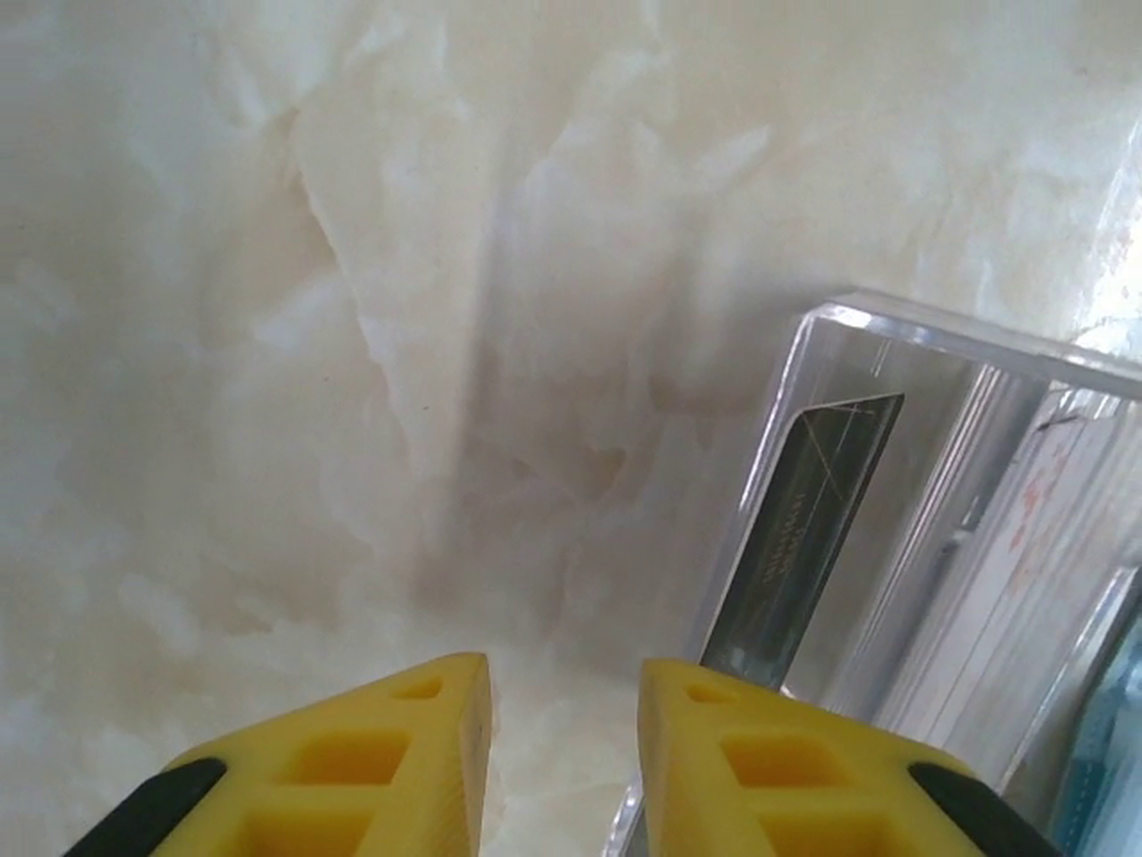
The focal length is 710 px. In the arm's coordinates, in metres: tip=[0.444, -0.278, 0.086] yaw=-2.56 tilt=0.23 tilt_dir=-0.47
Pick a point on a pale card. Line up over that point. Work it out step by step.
Pale card: at (1044, 527)
Spot straight below the gripper: (600, 511)
Gap right in the image ≈ 0.095 m
Gap up in the image ≈ 0.000 m
Image right, in the arm's axes = (cos(yaw), sin(yaw)) = (cos(-2.56), sin(-2.56)) = (-0.836, -0.549)
Image up, in the arm's axes = (-sin(yaw), cos(yaw)) = (0.549, -0.836)
Move = gap right × image right + gap up × image up = 0.095 × (-0.836, -0.549) + 0.000 × (0.549, -0.836) = (-0.079, -0.052) m
Target = tip + move = (0.444, -0.278) + (-0.079, -0.052) = (0.365, -0.330) m
Distance to move = √((-0.079)² + (-0.052)²) = 0.095 m
Lined up before the move (within 0.02 m)? 0.095 ≥ 0.02, so no
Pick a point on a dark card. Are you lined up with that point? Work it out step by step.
Dark card: at (803, 518)
Spot straight below the gripper: (600, 511)
Gap right in the image ≈ 0.045 m
Gap up in the image ≈ 0.001 m
Image right, in the arm's axes = (cos(yaw), sin(yaw)) = (cos(-2.56), sin(-2.56)) = (-0.836, -0.549)
Image up, in the arm's axes = (-sin(yaw), cos(yaw)) = (0.549, -0.836)
Move = gap right × image right + gap up × image up = 0.045 × (-0.836, -0.549) + 0.001 × (0.549, -0.836) = (-0.037, -0.026) m
Target = tip + move = (0.444, -0.278) + (-0.037, -0.026) = (0.407, -0.304) m
Distance to move = √((-0.037)² + (-0.026)²) = 0.045 m
Lined up (within 0.02 m)? 0.045 ≥ 0.02, so no
